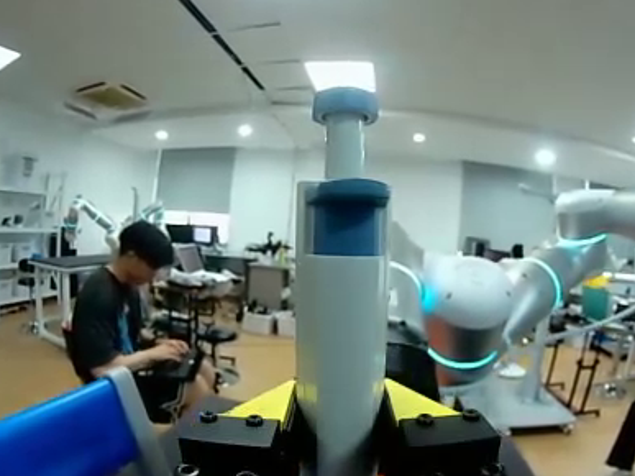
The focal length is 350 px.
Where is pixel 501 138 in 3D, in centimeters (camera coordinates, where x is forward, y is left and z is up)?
(375.8, -224.6, 125.4)

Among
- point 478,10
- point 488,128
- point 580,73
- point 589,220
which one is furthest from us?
point 488,128

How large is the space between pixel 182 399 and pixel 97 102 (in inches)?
155.01

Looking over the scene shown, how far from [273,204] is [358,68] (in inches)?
121.99

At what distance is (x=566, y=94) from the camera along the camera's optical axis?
2370 millimetres

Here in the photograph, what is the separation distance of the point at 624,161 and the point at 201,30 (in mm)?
5176

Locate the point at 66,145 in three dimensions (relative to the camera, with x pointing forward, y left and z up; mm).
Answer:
(3925, 3613, 1364)

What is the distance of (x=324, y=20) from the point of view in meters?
2.092

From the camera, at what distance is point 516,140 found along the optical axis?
3.699 m

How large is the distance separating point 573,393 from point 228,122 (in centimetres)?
463.3

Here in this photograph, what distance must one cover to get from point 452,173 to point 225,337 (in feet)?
13.952

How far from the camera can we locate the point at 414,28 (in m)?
2.052

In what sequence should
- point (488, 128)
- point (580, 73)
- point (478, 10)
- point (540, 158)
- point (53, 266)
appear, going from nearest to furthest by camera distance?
point (478, 10)
point (580, 73)
point (53, 266)
point (488, 128)
point (540, 158)

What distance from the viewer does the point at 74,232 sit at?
92.68 inches

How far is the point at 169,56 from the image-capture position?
259.7cm

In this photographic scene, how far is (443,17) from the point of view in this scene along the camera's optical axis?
6.056 ft

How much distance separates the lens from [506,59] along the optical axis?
2.173 m

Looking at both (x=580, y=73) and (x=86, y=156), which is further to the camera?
(x=86, y=156)

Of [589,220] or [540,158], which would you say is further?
[540,158]

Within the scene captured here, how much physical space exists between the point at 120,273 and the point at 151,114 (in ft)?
11.756

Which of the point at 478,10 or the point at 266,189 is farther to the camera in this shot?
the point at 266,189

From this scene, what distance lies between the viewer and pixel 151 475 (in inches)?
8.54

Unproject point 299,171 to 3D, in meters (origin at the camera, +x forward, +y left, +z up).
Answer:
(5.456, 0.289, 1.052)
